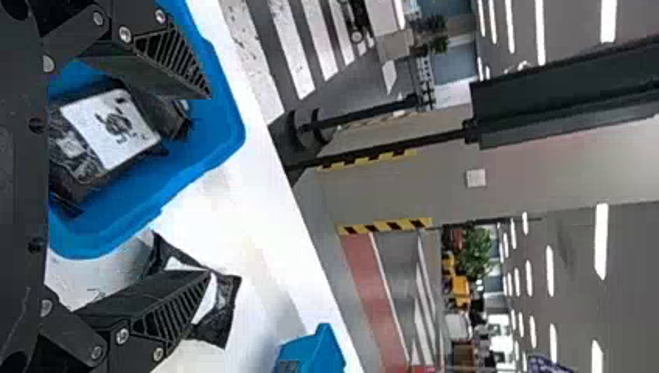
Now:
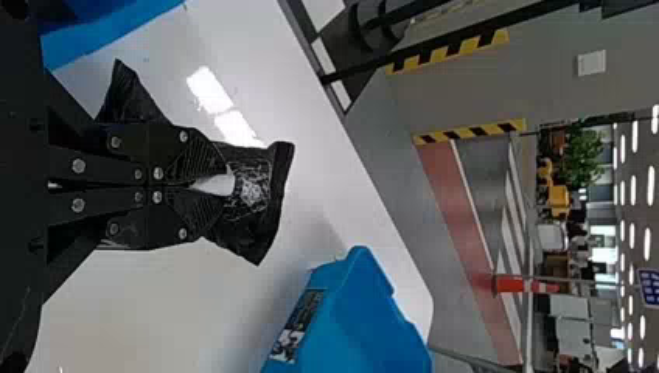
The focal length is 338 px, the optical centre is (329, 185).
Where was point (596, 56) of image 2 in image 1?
[479, 173]
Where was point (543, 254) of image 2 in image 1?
[451, 343]
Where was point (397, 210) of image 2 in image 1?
hidden
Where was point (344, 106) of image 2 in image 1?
hidden
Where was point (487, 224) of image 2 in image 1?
[402, 313]
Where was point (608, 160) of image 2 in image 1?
[496, 255]
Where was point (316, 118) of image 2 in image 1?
[288, 218]
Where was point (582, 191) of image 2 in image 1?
[478, 283]
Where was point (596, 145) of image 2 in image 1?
[486, 241]
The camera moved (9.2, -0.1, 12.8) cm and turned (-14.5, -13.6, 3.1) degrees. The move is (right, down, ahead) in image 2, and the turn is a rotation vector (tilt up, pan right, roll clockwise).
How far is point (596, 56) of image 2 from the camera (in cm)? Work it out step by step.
In image 1: (479, 173)
Lens distortion: small
With the camera's turn undone = (479, 173) rotated by (14.5, 13.6, -3.1) degrees = (597, 63)
Parallax in y = 63 - 56 = 7 px, too small to triangulate
Depth: about 181.8 cm
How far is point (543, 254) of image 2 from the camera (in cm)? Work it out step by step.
In image 1: (451, 343)
Lens distortion: small
With the camera's turn undone = (451, 343) rotated by (14.5, 13.6, -3.1) degrees = (544, 251)
Parallax in y = 251 - 254 = -3 px, too small to triangulate
Depth: about 740.3 cm
